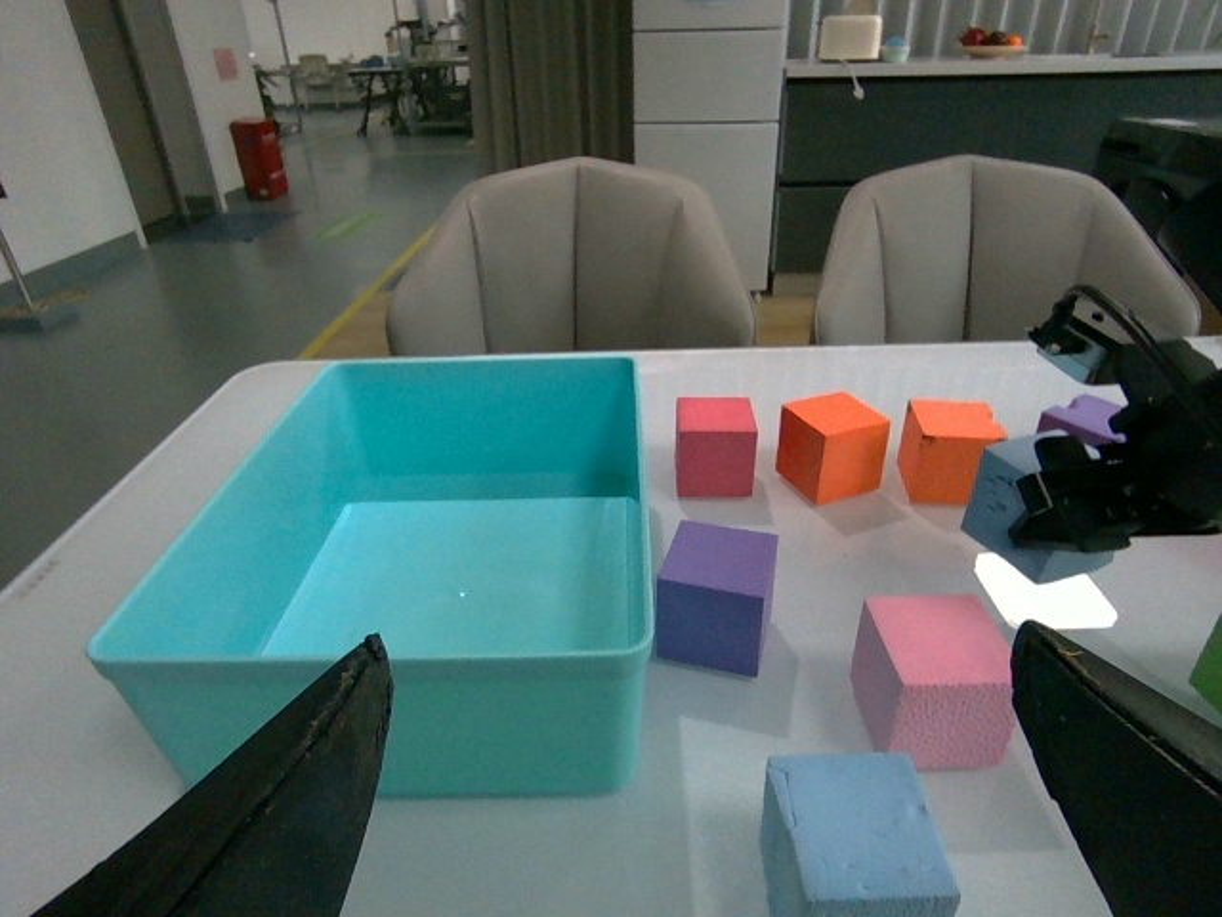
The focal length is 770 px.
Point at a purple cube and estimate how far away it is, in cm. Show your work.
Location: (718, 568)
Endpoints: (702, 666), (725, 528)
Apparent size = sqrt((725 - 702)^2 + (666 - 528)^2) = 140 px
Actual size: about 7.9 cm
Distance = focal length * actual size / apparent size = 770 * 7.9 / 140 = 43.5 cm
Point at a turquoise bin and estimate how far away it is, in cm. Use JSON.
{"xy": [451, 507], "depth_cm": 59.4}
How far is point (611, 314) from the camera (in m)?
1.060
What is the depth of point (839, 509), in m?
0.582
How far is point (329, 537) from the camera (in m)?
0.563
